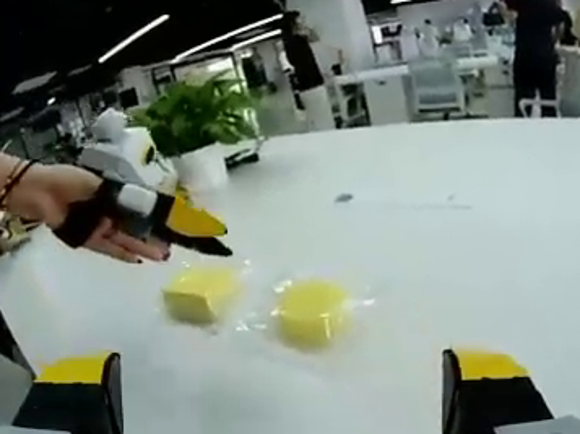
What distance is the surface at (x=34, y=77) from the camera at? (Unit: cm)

419.9

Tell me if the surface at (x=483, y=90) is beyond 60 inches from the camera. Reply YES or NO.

YES

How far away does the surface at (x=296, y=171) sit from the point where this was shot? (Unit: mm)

916

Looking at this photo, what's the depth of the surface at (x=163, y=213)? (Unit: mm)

273

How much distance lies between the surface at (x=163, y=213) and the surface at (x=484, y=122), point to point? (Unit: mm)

1003

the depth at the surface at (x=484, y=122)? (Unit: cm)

91.7

